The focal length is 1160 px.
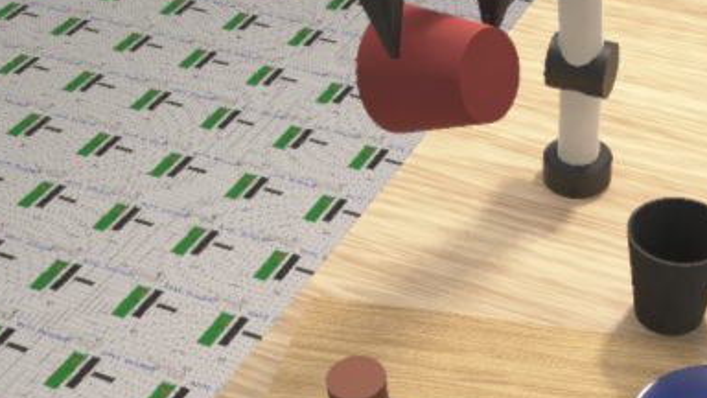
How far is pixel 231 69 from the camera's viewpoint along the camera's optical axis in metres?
2.849

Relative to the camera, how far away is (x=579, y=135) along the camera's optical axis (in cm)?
112.2

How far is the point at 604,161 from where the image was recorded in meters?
1.147

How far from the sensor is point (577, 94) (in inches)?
43.05

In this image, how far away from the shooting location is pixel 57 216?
246.7 cm

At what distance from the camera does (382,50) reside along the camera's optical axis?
0.751m

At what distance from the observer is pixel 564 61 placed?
107.5cm

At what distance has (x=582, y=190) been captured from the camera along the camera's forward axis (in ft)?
3.761

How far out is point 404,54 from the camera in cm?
74.1

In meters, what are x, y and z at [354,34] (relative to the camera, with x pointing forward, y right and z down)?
(2.933, 0.007, -0.408)
